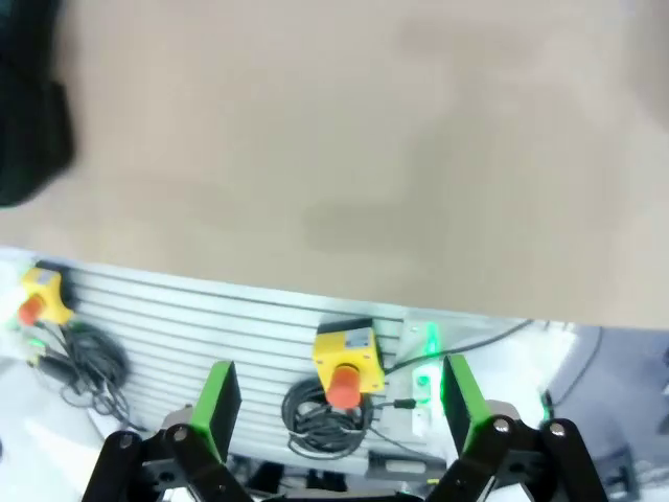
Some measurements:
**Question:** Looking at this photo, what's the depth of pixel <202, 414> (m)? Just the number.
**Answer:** 0.104

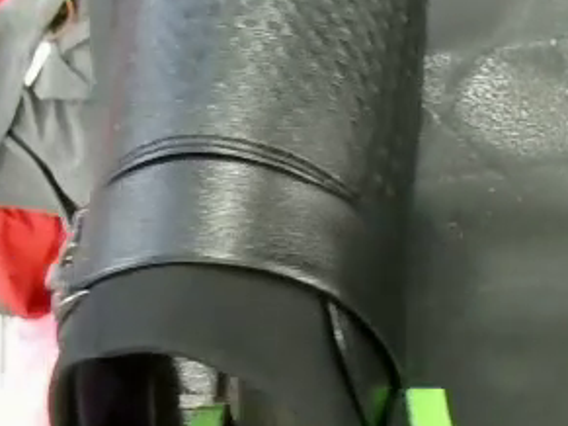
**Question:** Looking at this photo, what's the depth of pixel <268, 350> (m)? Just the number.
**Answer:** 0.116

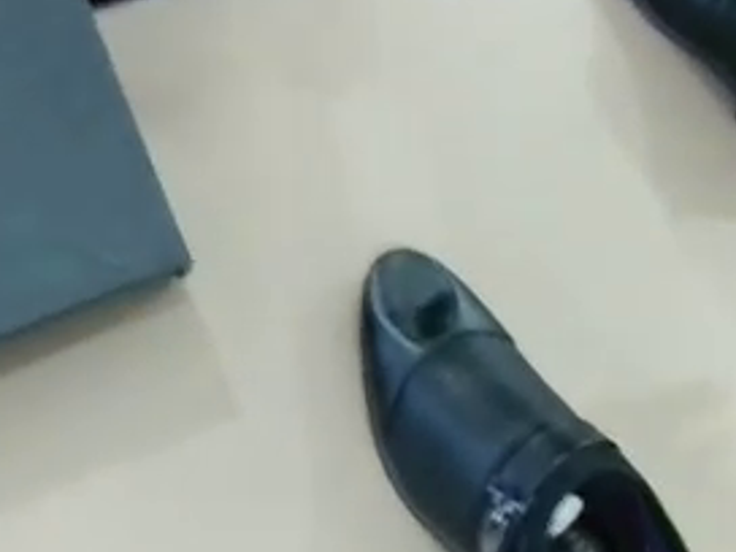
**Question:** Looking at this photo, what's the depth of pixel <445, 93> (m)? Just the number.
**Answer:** 0.626

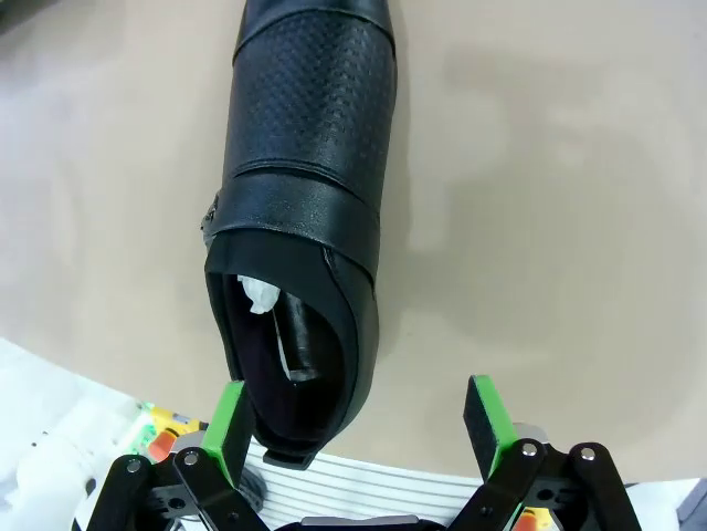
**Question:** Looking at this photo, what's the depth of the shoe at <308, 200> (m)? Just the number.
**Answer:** 0.144

